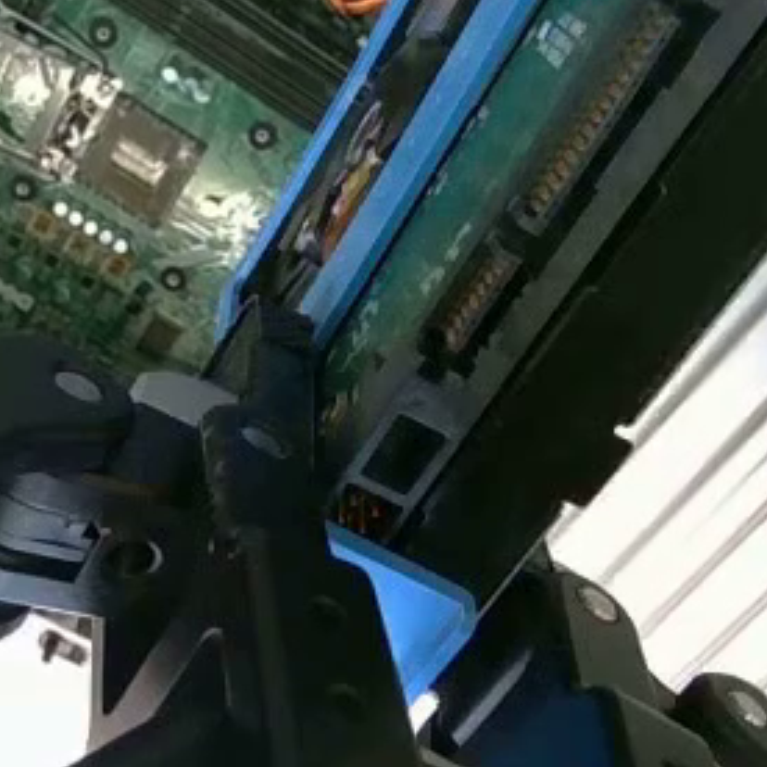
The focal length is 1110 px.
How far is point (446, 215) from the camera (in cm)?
12.9
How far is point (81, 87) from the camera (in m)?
0.449
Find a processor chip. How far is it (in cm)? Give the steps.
Position in the image: (140, 162)
Endpoints: (98, 136), (184, 186)
Span in the image = sqrt((184 - 98)^2 + (186 - 136)^2) = 99 px
Real span ≈ 4.1 cm
Depth = focal length * real span / span in the image = 1110 * 4.1 / 99 = 46.0 cm
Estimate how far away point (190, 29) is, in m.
0.433
